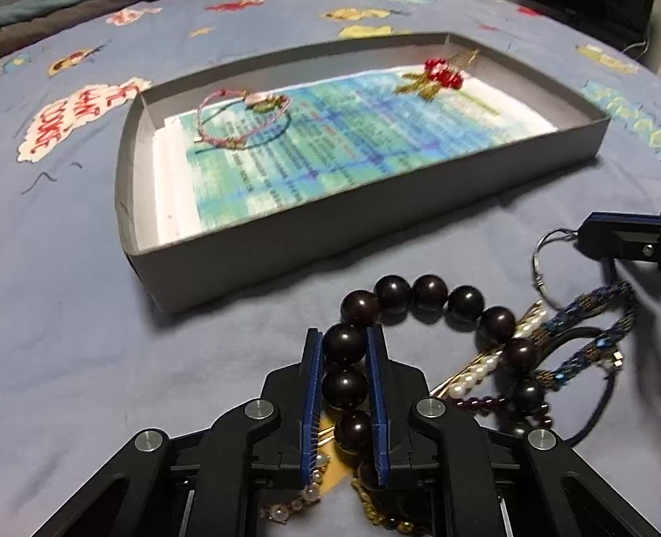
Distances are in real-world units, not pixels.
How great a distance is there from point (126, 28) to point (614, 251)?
0.816m

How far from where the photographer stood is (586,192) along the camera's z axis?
0.176 m

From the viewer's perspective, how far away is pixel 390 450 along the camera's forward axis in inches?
2.62

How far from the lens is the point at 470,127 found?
22.7cm

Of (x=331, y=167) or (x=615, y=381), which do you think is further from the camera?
(x=331, y=167)

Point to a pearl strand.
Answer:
(475, 370)

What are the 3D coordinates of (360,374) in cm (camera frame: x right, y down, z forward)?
(0.9, 3.3, 11.0)

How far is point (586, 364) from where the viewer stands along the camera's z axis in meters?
0.118

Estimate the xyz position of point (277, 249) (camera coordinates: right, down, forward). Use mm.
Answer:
(-20, -7, 135)

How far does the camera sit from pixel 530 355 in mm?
110

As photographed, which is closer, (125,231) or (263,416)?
(263,416)

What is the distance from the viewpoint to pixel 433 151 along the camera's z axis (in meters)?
0.206

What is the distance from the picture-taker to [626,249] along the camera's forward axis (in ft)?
0.408

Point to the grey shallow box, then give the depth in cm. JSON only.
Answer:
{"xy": [347, 238], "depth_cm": 14.7}

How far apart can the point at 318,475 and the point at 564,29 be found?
92.5 centimetres

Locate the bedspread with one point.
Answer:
(21, 332)

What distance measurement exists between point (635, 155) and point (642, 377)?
0.726ft

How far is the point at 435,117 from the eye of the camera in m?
0.235

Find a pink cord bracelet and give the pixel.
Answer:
(239, 120)

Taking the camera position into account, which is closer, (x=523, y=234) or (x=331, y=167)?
(x=523, y=234)

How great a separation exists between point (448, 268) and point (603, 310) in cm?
7.8

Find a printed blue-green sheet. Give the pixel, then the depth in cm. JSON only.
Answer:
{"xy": [347, 138], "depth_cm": 21.7}

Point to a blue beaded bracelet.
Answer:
(592, 327)
